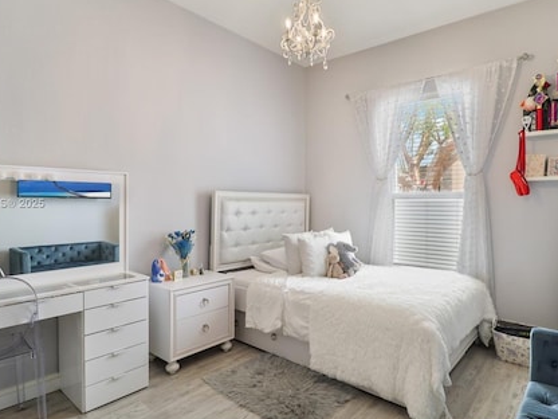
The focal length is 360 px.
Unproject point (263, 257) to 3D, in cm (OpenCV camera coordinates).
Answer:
(-14, 47, 361)

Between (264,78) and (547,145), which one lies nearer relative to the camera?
(547,145)

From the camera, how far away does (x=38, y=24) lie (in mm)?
2468

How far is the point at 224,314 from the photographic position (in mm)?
3098

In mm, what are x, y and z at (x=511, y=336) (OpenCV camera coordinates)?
(1850, 1003, 2732)

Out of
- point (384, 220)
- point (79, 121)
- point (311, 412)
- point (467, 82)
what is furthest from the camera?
point (384, 220)

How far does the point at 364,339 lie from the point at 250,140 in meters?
2.42

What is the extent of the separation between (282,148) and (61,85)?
230 centimetres

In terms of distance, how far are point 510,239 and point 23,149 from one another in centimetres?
377

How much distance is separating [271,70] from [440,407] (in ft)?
11.7

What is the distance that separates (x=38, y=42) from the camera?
2.47 m

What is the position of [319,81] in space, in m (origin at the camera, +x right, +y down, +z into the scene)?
(0.53, -1.59, 4.40)

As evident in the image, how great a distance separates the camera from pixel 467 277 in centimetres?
299

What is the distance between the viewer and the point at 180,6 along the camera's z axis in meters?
3.20

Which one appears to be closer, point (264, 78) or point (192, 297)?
point (192, 297)

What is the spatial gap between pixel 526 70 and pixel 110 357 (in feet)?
12.7

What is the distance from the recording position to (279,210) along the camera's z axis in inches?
159

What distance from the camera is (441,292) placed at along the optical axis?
249 cm

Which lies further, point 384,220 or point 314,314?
point 384,220

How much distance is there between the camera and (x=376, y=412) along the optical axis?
2.19 m

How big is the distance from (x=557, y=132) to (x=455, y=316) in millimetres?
1703

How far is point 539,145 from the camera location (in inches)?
112

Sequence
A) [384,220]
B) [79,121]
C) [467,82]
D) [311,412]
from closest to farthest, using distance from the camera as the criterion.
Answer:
[311,412] → [79,121] → [467,82] → [384,220]
